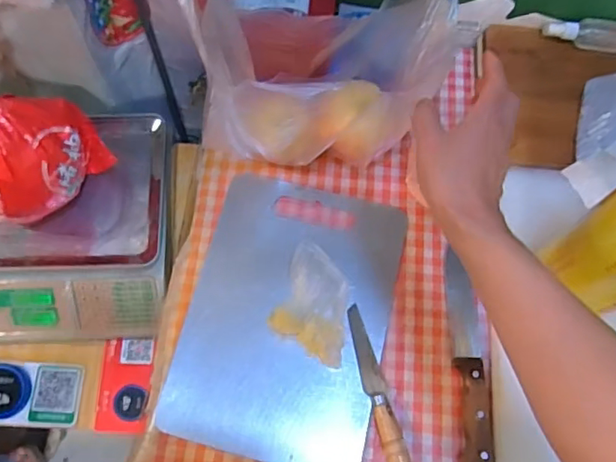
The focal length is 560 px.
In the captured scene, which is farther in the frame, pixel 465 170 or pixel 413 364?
pixel 413 364

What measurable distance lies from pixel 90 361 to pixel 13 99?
39.1cm

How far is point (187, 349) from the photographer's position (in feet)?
2.171

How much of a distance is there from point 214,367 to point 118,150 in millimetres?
357

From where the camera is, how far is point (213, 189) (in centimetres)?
74.4

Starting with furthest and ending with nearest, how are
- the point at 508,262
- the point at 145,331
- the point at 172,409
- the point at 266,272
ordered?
the point at 145,331
the point at 266,272
the point at 172,409
the point at 508,262

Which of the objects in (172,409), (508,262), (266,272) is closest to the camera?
(508,262)

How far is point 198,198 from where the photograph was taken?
2.439 feet

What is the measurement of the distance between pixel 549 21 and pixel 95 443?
1372 millimetres

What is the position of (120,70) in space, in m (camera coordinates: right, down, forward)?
(-0.317, -0.269, 0.922)

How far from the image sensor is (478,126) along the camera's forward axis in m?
0.444

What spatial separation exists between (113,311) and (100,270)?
63mm

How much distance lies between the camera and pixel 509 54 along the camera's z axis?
0.796 m

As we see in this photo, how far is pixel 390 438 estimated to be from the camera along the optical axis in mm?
619

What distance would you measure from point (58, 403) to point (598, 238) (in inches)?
28.76

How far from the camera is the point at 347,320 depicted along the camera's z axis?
2.198ft

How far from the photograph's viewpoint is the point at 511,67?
0.782 m

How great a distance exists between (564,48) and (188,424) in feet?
2.312

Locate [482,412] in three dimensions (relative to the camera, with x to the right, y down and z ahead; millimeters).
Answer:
(188, 198, 625)

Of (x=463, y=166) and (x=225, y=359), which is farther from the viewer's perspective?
(x=225, y=359)

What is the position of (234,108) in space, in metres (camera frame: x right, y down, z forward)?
(-0.076, -0.123, 0.564)

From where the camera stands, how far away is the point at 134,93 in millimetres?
991
